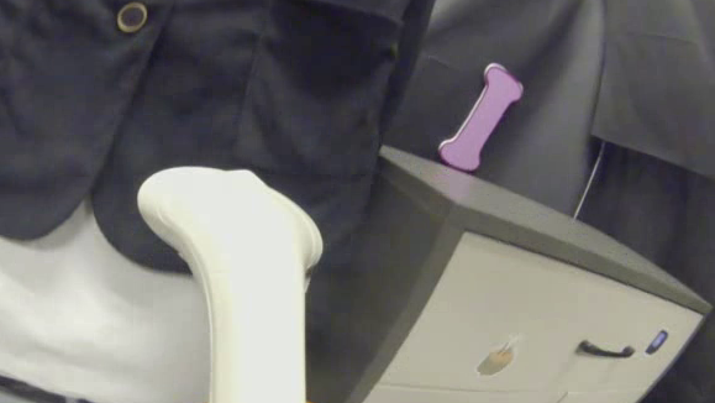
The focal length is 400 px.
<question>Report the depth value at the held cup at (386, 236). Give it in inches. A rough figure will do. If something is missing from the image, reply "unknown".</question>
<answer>unknown</answer>
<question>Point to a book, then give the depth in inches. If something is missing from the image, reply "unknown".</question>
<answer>unknown</answer>
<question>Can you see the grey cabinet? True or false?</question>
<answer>True</answer>
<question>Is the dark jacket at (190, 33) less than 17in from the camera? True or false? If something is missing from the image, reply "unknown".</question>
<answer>True</answer>
